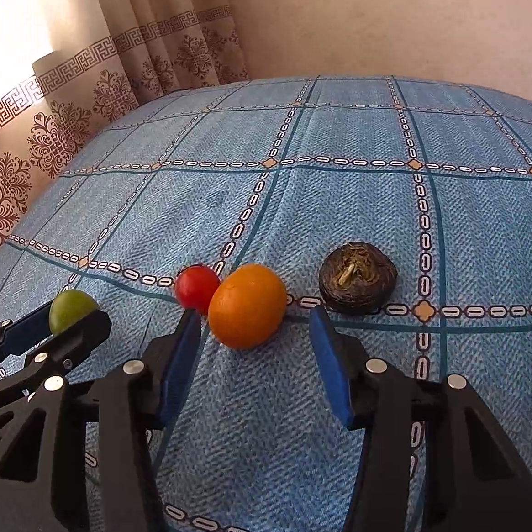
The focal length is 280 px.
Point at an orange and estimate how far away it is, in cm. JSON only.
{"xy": [246, 313], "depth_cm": 12.6}
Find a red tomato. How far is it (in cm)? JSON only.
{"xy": [195, 286], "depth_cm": 15.0}
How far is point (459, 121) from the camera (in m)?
0.229
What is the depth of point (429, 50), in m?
0.678
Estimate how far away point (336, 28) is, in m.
0.762
